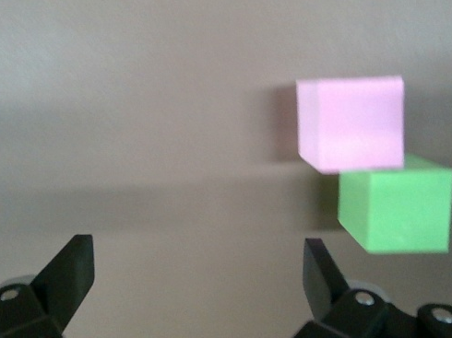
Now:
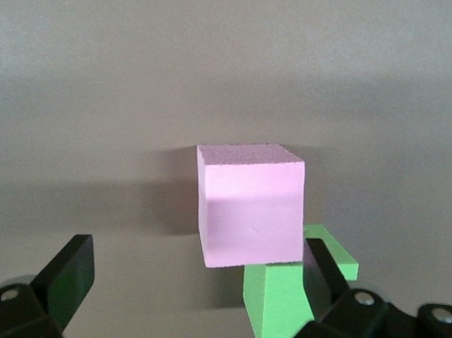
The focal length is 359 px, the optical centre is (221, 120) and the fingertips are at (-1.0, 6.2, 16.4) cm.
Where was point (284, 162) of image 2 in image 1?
[385, 80]
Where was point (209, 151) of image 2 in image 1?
[310, 81]
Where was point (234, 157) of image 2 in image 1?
[336, 81]
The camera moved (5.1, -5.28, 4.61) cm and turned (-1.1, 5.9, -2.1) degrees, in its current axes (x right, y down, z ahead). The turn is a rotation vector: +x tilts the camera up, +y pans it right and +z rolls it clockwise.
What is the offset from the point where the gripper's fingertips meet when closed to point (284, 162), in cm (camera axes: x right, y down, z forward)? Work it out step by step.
In image 1: (385, 80)
Lens distortion: small
With the camera's turn undone = (385, 80) rotated by (1.1, -5.9, 2.1) degrees = (344, 80)
Shift in y = 80 - 162 = -82 px
Pixels from centre = 80 - 120 = -40 px
Depth = (focal length * move down - pixels from centre * move ahead) / shift = (359 * (-5.28) - (-40) * 4.61) / (-82) = (-1895.52 - (-184.4)) / (-82) = -1711.12 / (-82) = 20.9 cm
Right of the camera = (x - centre x) * depth / focal length = (284 - 221) * 20.9 / 359 = 3.7 cm
Down from the camera = (y - centre y) * depth / focal length = (162 - 120) * 20.9 / 359 = 2.4 cm
From the fingertips = (right, down, depth) - fingertips = (3.7, 2.4, 20.9) - (-1.0, 6.2, 16.4) = (4.7, -3.8, 4.5) cm
Between the fingers? no
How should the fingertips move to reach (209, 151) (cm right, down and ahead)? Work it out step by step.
In image 1: (310, 81)
Lens distortion: small
With the camera's turn undone = (310, 81) rotated by (1.1, -5.9, 2.1) degrees = (273, 77)
Shift in y = 77 - 151 = -74 px
Pixels from centre = 77 - 120 = -43 px
Depth = (focal length * move down - pixels from centre * move ahead) / shift = (359 * (-5.28) - (-43) * 4.61) / (-74) = (-1895.52 - (-198.23)) / (-74) = -1697.29 / (-74) = 22.9 cm
Right of the camera = (x - centre x) * depth / focal length = (209 - 221) * 22.9 / 359 = -0.8 cm
Down from the camera = (y - centre y) * depth / focal length = (151 - 120) * 22.9 / 359 = 2.0 cm
From the fingertips = (right, down, depth) - fingertips = (-0.8, 2.0, 22.9) - (-1.0, 6.2, 16.4) = (0.2, -4.2, 6.5) cm
Between the fingers? no
